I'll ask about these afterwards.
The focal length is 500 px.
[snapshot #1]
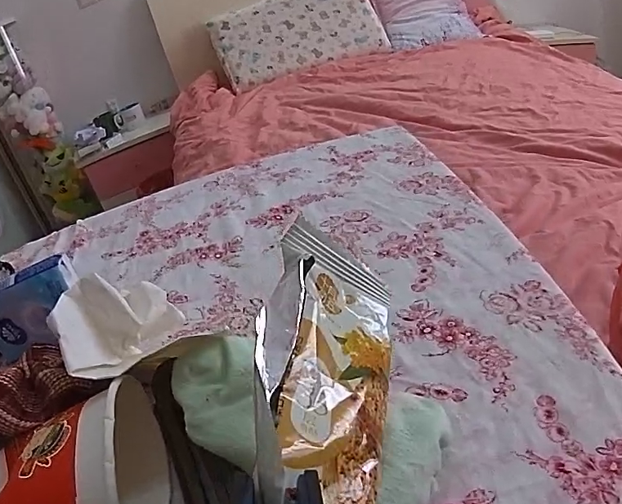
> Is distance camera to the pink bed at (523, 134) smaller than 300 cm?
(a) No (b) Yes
b
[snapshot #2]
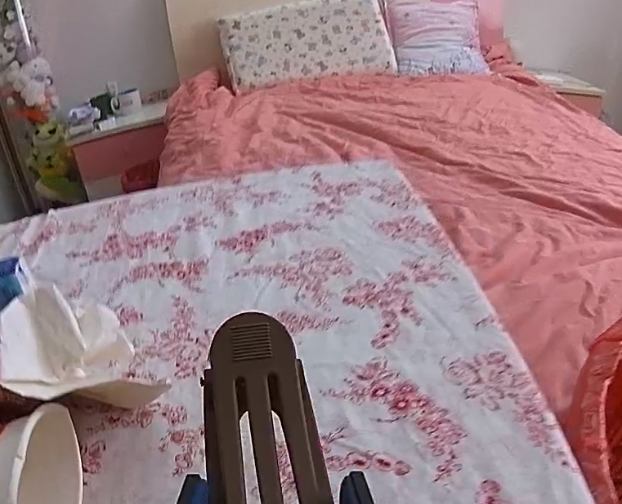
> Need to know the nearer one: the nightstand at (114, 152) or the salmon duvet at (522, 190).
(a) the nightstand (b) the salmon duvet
b
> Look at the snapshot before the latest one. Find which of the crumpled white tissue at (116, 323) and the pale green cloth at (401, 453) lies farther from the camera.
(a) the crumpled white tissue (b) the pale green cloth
a
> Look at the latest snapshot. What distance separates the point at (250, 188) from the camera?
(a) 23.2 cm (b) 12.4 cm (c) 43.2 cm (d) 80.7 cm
c
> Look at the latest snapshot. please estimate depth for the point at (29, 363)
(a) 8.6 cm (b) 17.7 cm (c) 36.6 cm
b
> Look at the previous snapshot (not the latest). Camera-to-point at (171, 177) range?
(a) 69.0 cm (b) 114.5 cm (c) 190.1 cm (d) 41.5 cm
c
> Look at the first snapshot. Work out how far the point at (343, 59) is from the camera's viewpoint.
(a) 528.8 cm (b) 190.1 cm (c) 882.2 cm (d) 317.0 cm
b
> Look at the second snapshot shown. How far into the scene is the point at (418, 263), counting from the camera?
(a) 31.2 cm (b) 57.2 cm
a
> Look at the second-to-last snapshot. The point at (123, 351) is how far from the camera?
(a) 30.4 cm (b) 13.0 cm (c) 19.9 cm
c
